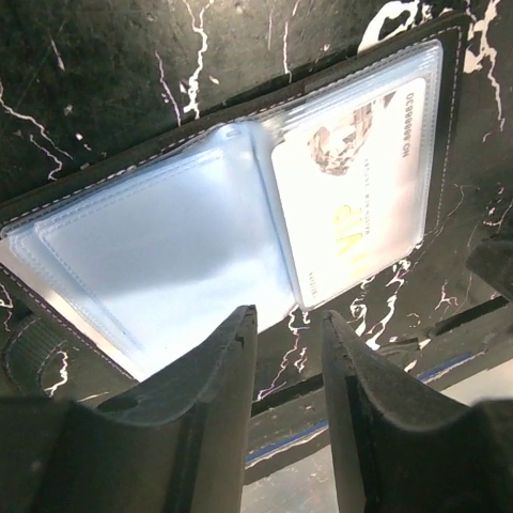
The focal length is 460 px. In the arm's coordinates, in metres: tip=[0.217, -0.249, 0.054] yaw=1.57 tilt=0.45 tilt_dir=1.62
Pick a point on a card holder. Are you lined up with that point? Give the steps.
Card holder: at (255, 211)
Spot straight below the gripper: (253, 260)
Offset right in the image ≈ 0.002 m
Offset up in the image ≈ 0.023 m
Image right, in the arm's axes = (cos(yaw), sin(yaw)) = (cos(1.57), sin(1.57)) = (0.001, 1.000)
Image up, in the arm's axes = (-sin(yaw), cos(yaw)) = (-1.000, 0.001)
Move = offset right × image right + offset up × image up = 0.002 × (0.001, 1.000) + 0.023 × (-1.000, 0.001) = (-0.023, 0.002) m
Target = tip + move = (0.217, -0.249) + (-0.023, 0.002) = (0.194, -0.247) m
Length of the move = √((-0.023)² + 0.002²) = 0.023 m
Lined up (within 0.02 m)? 0.023 ≥ 0.02, so no
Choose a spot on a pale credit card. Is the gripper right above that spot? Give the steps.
Pale credit card: at (350, 181)
Spot straight below the gripper: (253, 260)
Offset right in the image ≈ 0.036 m
Offset up in the image ≈ 0.025 m
Image right, in the arm's axes = (cos(yaw), sin(yaw)) = (cos(1.57), sin(1.57)) = (0.001, 1.000)
Image up, in the arm's axes = (-sin(yaw), cos(yaw)) = (-1.000, 0.001)
Move = offset right × image right + offset up × image up = 0.036 × (0.001, 1.000) + 0.025 × (-1.000, 0.001) = (-0.025, 0.036) m
Target = tip + move = (0.217, -0.249) + (-0.025, 0.036) = (0.192, -0.213) m
Length of the move = √((-0.025)² + 0.036²) = 0.044 m
Lined up (within 0.02 m)? 0.044 ≥ 0.02, so no
